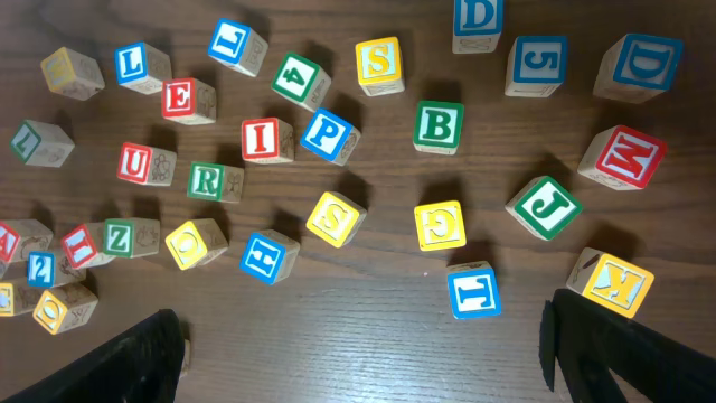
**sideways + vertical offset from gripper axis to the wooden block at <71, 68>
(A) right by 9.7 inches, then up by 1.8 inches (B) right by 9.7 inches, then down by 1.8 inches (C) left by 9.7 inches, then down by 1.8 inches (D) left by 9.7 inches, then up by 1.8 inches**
(D)

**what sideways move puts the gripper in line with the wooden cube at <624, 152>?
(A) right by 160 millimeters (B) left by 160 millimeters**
(A)

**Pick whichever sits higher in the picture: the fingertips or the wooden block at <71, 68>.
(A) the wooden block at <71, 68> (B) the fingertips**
(A)

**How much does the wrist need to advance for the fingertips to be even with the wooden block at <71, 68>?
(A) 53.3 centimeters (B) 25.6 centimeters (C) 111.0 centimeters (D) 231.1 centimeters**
(B)

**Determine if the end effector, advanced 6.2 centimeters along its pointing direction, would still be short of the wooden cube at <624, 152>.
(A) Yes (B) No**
(A)

